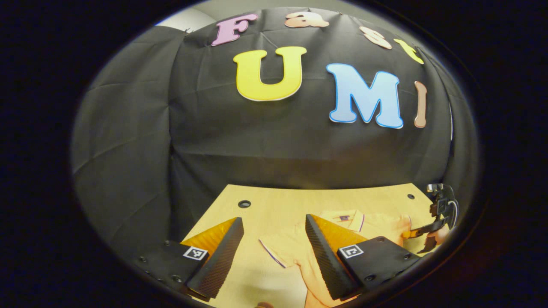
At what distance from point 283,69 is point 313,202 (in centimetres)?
74.8

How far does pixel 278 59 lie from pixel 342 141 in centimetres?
58.6

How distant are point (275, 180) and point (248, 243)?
39.3 centimetres

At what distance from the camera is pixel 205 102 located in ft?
2.148

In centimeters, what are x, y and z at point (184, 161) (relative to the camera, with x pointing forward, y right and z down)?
(74.0, -56.5, 3.2)

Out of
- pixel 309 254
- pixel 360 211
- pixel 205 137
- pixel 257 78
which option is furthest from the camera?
pixel 205 137

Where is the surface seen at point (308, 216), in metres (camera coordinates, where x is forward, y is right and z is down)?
(0.136, 0.039, 0.076)

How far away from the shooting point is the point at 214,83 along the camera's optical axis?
63.0cm

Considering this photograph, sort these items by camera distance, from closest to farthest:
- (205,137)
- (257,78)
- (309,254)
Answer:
(309,254) → (257,78) → (205,137)

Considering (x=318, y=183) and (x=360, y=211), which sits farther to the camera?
(x=318, y=183)

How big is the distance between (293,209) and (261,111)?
52.3cm

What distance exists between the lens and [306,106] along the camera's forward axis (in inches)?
23.13

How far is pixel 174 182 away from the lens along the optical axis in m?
0.750

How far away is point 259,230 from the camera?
16.40 inches

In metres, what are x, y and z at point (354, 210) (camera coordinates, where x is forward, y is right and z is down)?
(0.474, 0.348, 0.265)

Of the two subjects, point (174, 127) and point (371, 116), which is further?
point (174, 127)

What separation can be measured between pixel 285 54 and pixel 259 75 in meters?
0.207

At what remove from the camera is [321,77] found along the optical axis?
54.0cm

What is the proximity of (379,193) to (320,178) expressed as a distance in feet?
1.238

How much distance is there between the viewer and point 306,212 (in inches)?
20.09

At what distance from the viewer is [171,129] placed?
0.699m

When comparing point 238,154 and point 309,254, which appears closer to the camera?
point 309,254

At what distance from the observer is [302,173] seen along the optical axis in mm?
661
